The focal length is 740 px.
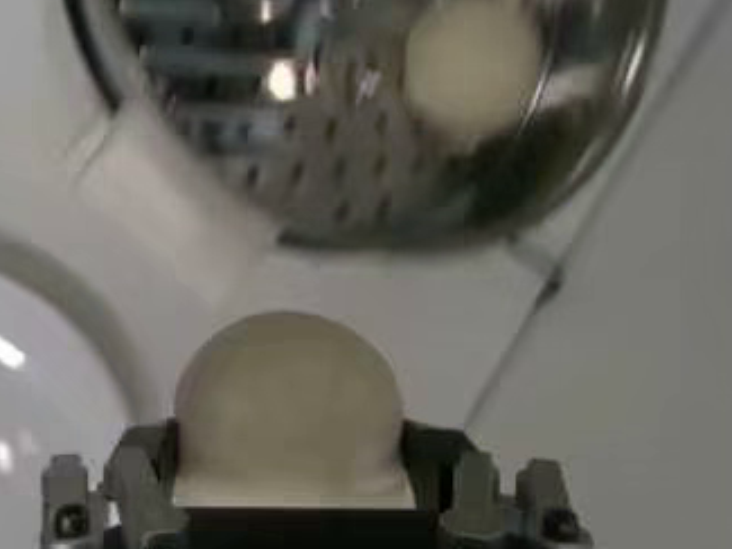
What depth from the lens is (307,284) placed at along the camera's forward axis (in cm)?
54.3

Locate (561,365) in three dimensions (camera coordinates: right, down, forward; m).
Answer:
(0.147, 0.070, 0.595)

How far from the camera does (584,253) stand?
2.153ft

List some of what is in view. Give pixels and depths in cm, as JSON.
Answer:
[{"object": "steamer", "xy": [203, 64], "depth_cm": 34.5}]

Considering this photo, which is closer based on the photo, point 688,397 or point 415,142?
point 415,142

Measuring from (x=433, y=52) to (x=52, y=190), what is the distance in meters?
0.250

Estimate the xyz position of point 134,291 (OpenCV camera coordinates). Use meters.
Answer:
(-0.157, 0.012, 0.481)

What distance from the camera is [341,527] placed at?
0.159 m

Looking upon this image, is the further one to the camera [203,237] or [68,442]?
[203,237]

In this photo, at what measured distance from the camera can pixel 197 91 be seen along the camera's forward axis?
1.130 feet

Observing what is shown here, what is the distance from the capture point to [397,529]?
0.526 ft

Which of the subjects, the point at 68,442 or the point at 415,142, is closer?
the point at 415,142

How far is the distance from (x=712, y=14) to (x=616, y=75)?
0.418 metres

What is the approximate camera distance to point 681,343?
53.2cm

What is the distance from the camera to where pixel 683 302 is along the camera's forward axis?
55.3 cm

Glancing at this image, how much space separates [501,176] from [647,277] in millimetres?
253

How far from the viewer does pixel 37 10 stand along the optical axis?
0.438m

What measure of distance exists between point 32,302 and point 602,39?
345 millimetres
